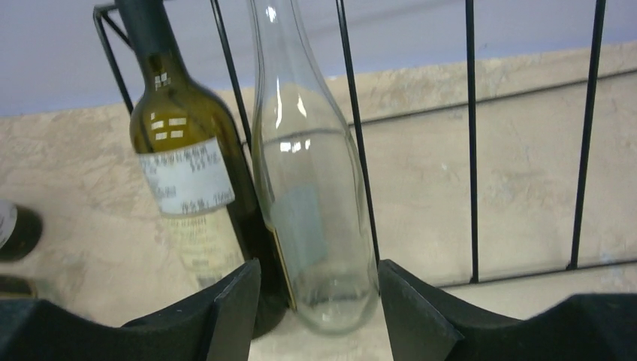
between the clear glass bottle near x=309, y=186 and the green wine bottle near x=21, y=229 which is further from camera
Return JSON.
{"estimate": "green wine bottle"}
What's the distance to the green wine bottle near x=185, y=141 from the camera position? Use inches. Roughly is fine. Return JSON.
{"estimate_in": 8}
